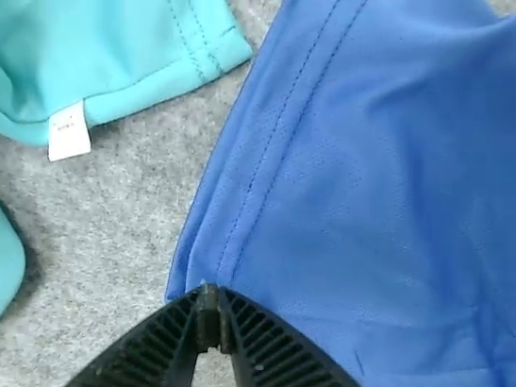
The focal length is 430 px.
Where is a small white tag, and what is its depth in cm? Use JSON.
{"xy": [69, 132], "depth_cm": 14.3}
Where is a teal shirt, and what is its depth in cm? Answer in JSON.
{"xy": [86, 48], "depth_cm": 14.8}
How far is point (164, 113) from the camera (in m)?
0.154
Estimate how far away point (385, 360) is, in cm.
16.3
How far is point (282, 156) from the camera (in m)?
0.145
